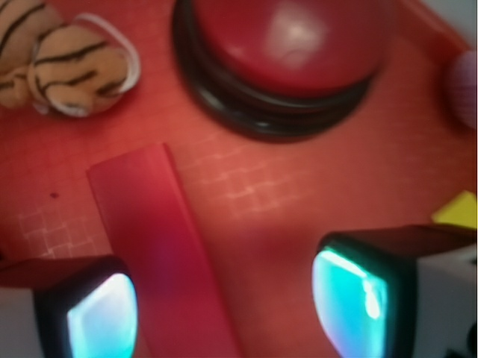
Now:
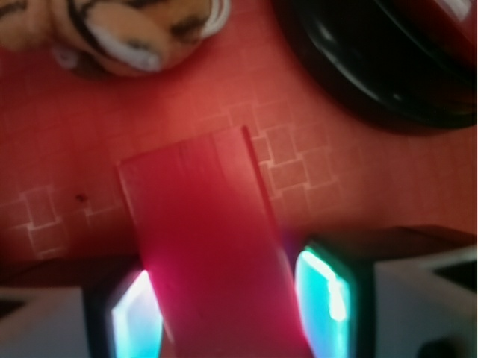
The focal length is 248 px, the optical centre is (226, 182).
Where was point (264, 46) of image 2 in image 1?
[172, 90]
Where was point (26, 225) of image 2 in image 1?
[17, 215]
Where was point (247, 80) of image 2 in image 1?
[161, 113]
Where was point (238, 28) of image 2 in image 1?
[155, 80]
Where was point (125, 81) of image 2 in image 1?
[82, 119]
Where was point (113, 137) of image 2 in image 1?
[74, 155]
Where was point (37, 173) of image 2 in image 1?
[26, 180]
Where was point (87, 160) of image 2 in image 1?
[57, 171]
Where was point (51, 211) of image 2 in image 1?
[34, 205]
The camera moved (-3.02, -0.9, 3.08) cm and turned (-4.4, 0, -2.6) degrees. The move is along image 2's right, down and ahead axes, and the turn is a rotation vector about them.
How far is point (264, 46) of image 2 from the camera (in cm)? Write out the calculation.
Match in image 1: (172, 90)
Lens distortion: small
With the camera's turn undone = (172, 90) rotated by (4.4, 0, 2.6) degrees = (175, 65)
Parallax in x = 175 - 264 = -89 px
Pixels from centre = 175 - 226 = -51 px
Depth = (focal length · move right - pixels from centre · move ahead) / parallax = (248 · (-3.02) - (-51) · 3.08) / (-89) = (-748.96 - (-157.08)) / (-89) = -591.88 / (-89) = 6.7 cm
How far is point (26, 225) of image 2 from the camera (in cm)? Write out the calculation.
Match in image 1: (17, 215)
Lens distortion: too large to triangulate
Depth by eye ≈ 6.0 cm
